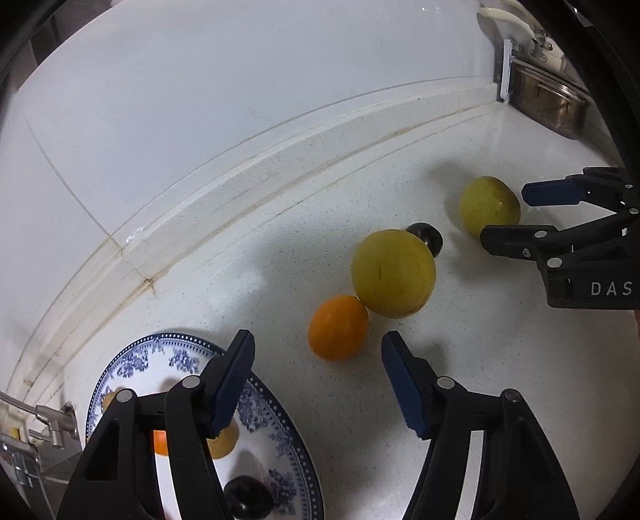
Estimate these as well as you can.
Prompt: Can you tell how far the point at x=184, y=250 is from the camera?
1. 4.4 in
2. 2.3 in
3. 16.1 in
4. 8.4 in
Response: 4.

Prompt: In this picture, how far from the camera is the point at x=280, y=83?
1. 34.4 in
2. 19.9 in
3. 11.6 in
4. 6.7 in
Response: 4.

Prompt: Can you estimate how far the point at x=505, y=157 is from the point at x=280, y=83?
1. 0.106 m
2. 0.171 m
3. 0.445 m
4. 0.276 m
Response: 4.

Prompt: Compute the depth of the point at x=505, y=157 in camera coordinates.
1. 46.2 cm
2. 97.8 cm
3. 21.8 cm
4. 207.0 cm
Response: 3.

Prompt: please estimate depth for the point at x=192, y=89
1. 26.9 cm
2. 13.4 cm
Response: 2.

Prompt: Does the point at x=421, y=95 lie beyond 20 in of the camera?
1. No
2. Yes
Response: 1.

